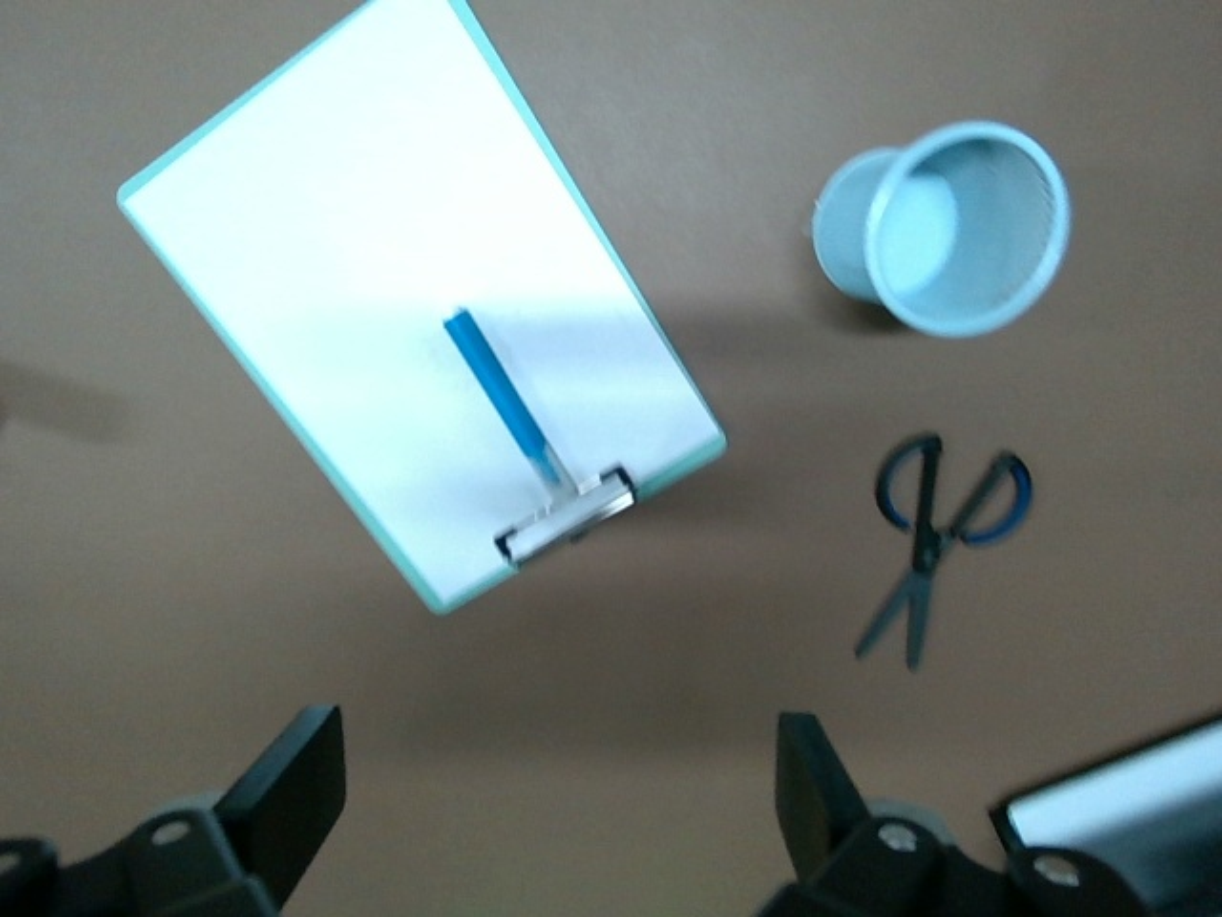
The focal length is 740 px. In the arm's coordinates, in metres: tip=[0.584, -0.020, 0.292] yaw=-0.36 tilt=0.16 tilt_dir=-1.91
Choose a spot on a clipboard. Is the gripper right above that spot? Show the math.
Clipboard: pixel (384, 190)
Going straight down, the gripper lands at: (590, 427)
Gap right in the picture ≈ -0.112 m
Gap up in the picture ≈ 0.138 m
Picture right, in the arm's axes = (cos(yaw), sin(yaw)) = (cos(-0.36), sin(-0.36)) = (0.936, -0.352)
Picture up, in the arm's axes = (-sin(yaw), cos(yaw)) = (0.352, 0.936)
Move = gap right * picture right + gap up * picture up = -0.112 * (0.936, -0.352) + 0.138 * (0.352, 0.936) = (-0.056, 0.169) m
Goal = tip + move = (0.584, -0.020) + (-0.056, 0.169) = (0.528, 0.149) m
Distance to move = sqrt((-0.056)^2 + 0.169^2) = 0.178 m
Lined up (within 0.02 m)? 0.178 >= 0.02, so no
